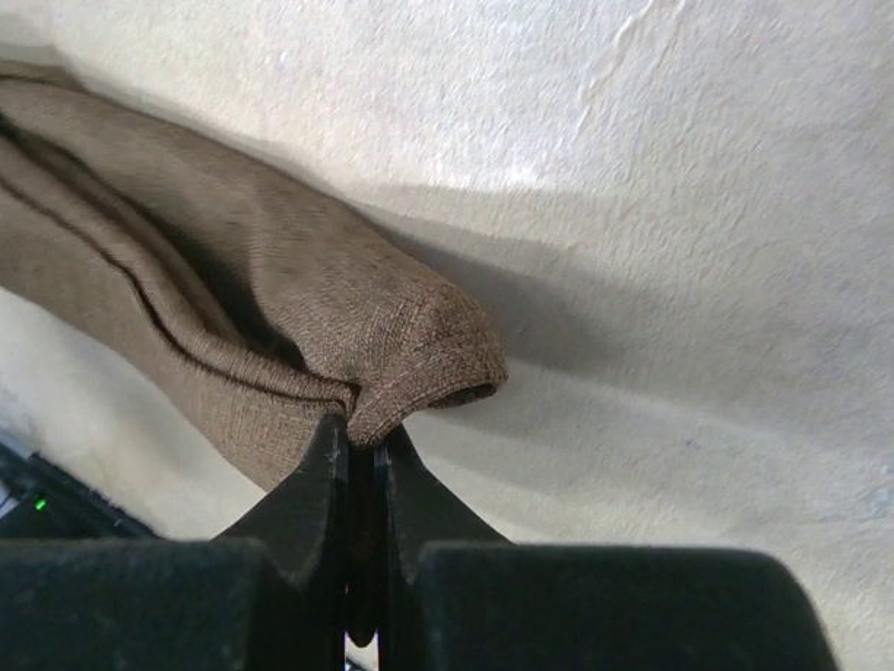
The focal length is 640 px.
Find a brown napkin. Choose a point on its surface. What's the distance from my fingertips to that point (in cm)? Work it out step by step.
Where the fingertips would meet: pixel (363, 426), depth ≈ 15.0 cm
Brown napkin: pixel (205, 263), depth ≈ 17.5 cm
Forward = object depth - fingertip depth = 17.5 - 15.0 = 2.5 cm
Right of the fingertips ≈ -4.4 cm
Down from the fingertips ≈ -4.2 cm
Total distance = √(forward² + right² + down²) = √(2.5² + (-4.4)² + (-4.2)²) = 6.6 cm
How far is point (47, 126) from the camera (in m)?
0.185
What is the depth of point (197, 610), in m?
0.032
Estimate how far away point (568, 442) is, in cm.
15.9
